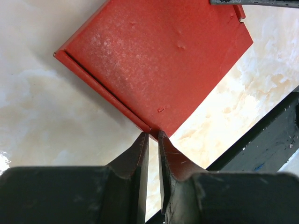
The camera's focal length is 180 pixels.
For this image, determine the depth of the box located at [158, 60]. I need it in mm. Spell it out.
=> one hundred twenty-seven millimetres
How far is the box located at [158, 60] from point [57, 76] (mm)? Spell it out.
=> sixty-nine millimetres
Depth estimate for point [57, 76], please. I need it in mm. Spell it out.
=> one hundred twenty-one millimetres
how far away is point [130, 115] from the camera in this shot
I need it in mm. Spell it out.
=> one hundred twenty-nine millimetres
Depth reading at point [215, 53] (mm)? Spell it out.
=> one hundred forty-eight millimetres
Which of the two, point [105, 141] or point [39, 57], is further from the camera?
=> point [105, 141]
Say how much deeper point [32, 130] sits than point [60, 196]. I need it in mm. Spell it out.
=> ninety-two millimetres
